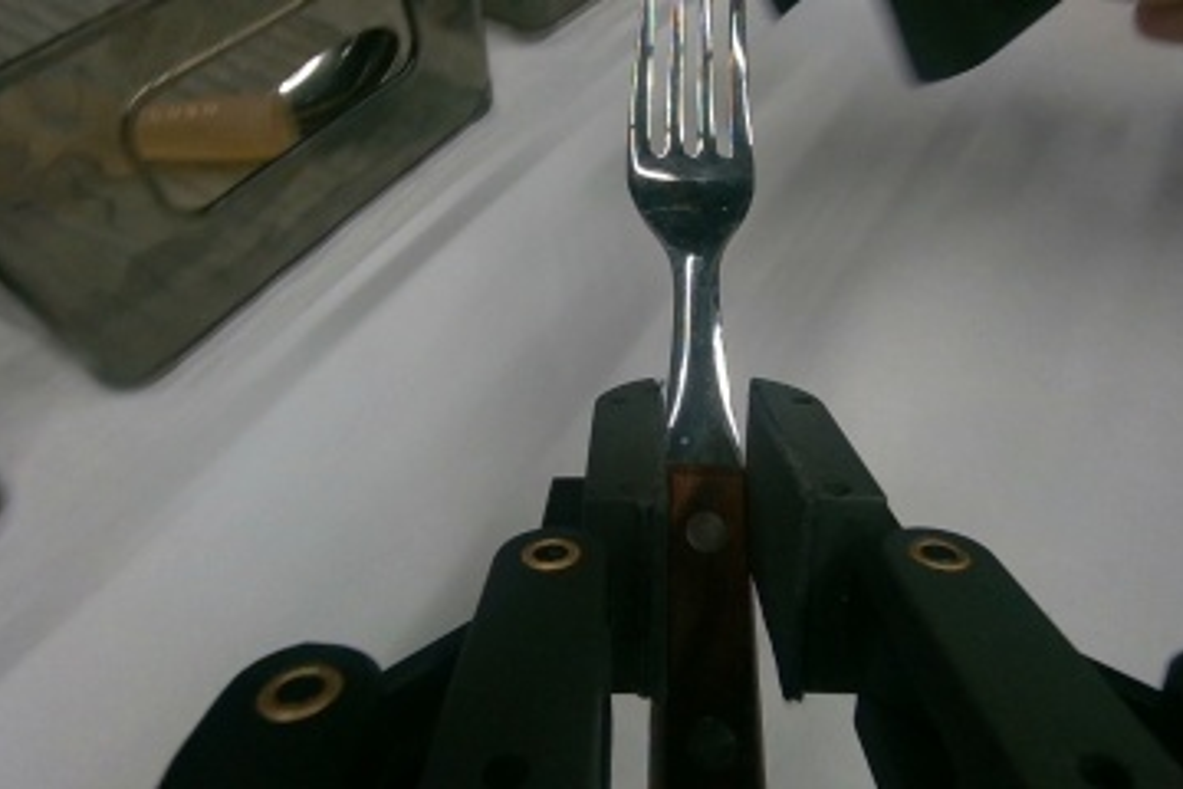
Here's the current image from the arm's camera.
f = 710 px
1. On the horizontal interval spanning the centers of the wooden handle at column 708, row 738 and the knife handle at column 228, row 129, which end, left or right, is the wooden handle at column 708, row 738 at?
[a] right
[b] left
a
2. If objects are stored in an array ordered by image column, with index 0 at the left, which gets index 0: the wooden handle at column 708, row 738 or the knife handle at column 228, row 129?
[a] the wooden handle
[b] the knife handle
b
